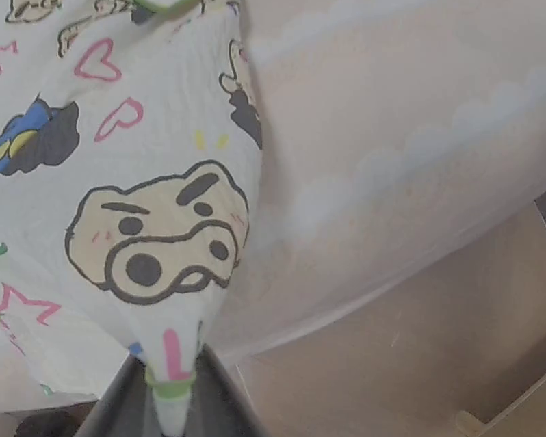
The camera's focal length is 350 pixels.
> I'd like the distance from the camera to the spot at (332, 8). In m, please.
about 0.162m
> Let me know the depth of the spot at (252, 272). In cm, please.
about 13.8cm
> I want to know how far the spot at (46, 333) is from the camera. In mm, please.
about 92mm
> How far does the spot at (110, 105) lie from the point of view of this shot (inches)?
about 4.4in
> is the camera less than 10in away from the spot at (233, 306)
yes
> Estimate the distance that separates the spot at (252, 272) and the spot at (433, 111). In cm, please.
about 10.6cm
